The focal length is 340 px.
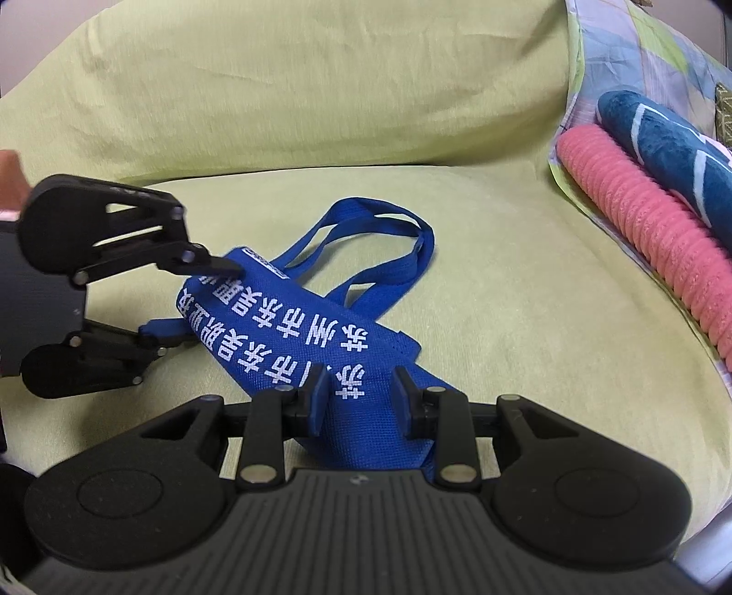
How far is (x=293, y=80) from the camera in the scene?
1.421 ft

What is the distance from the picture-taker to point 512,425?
7.1cm

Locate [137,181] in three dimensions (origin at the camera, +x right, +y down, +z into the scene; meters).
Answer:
(-0.436, -0.235, 0.556)

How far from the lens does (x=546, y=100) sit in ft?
1.292

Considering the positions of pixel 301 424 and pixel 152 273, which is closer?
pixel 301 424

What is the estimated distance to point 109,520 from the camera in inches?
1.44

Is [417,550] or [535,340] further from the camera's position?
[535,340]

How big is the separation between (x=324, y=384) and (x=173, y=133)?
1.890ft

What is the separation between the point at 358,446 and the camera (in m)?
0.121

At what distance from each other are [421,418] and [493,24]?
0.541m

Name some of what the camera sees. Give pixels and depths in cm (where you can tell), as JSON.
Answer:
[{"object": "patterned sheet", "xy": [641, 60]}, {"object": "small white tag", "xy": [264, 262], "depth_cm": 22.3}]

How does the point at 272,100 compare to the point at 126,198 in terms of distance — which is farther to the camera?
the point at 272,100

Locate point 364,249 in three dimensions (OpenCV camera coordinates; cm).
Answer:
(1.0, -4.1, 28.9)

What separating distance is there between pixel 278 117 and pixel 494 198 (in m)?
0.344

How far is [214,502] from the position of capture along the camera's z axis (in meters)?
0.047

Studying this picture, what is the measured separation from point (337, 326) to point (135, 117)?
0.607 meters

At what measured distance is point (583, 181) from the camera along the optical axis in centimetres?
37.0

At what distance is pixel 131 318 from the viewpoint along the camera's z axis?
0.229 m
